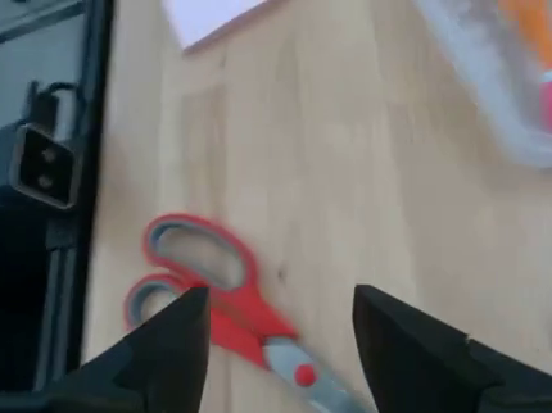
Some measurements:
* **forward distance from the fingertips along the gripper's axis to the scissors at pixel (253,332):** 7 centimeters.
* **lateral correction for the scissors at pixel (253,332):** Left.
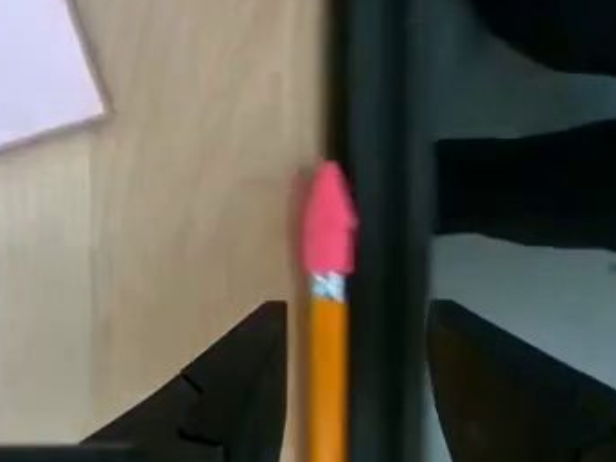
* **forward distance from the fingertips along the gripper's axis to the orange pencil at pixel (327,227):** 2 centimeters.
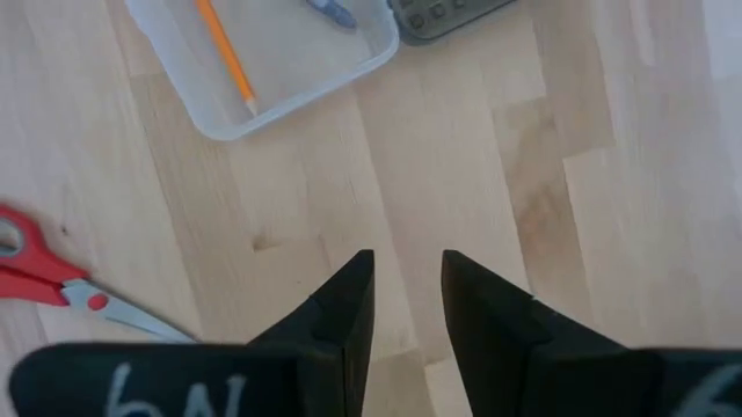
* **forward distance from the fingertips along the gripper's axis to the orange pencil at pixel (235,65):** 17 centimeters.
